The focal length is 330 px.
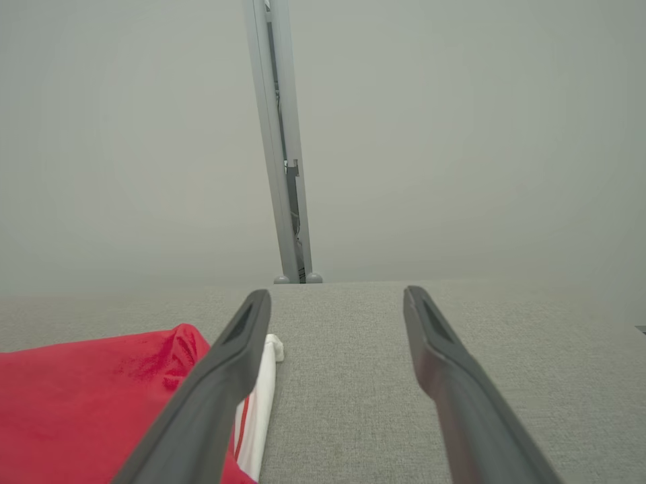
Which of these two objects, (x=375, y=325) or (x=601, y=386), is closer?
(x=601, y=386)

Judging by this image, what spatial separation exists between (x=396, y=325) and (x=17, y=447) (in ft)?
1.050

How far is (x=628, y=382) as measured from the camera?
0.850 ft

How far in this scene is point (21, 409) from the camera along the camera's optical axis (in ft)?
0.783

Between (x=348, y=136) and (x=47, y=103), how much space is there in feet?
1.950

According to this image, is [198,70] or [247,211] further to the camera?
[247,211]

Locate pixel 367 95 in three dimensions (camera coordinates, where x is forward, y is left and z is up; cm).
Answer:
(60.8, -8.2, 26.9)

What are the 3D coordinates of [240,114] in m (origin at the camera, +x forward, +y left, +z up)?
(0.635, 0.157, 0.242)

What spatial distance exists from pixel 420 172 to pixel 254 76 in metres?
0.361

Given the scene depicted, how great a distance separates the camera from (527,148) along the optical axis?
61.3cm

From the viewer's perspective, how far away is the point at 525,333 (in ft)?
1.081

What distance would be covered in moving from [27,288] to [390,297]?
0.923 metres

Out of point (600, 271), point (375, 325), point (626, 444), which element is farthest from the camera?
point (600, 271)

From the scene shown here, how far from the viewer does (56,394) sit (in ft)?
0.816

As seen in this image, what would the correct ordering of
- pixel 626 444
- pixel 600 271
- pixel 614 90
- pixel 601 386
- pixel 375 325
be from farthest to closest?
pixel 600 271 → pixel 614 90 → pixel 375 325 → pixel 601 386 → pixel 626 444

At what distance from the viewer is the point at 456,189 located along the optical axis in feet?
2.165

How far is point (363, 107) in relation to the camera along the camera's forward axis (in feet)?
2.023

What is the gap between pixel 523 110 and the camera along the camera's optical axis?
588mm

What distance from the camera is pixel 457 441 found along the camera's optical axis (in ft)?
0.213

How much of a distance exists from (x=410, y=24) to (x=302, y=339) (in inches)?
21.45

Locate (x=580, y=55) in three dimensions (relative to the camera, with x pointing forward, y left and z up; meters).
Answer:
(0.542, -0.442, 0.322)

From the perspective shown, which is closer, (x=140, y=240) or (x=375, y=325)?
(x=375, y=325)

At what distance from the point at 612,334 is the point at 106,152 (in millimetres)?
860
